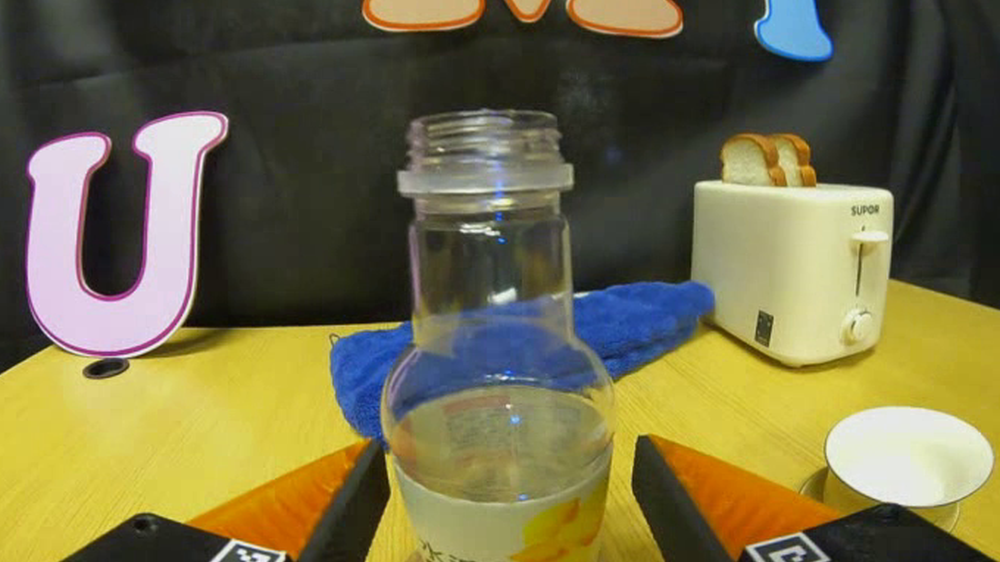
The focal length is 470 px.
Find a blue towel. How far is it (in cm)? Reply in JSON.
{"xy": [637, 318], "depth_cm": 39.5}
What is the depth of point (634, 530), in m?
0.18
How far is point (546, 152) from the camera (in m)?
0.10
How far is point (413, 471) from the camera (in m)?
0.10
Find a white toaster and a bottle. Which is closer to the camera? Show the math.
White toaster: pixel (787, 242), depth: about 32.5 cm
Bottle: pixel (500, 392), depth: about 9.6 cm
Depths: 9.6 < 32.5
Closer to the camera: bottle
